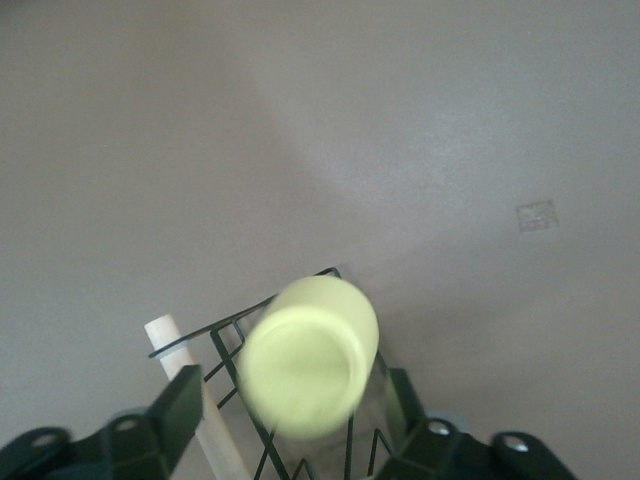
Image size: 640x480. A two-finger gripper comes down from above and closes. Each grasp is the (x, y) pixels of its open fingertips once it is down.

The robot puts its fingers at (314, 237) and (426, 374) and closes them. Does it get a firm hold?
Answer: No

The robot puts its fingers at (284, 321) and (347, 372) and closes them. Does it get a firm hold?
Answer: No

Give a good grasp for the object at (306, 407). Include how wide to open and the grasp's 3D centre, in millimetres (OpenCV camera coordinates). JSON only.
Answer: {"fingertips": [[254, 296], [380, 400]], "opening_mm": 84, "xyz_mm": [-4, 55, 201]}

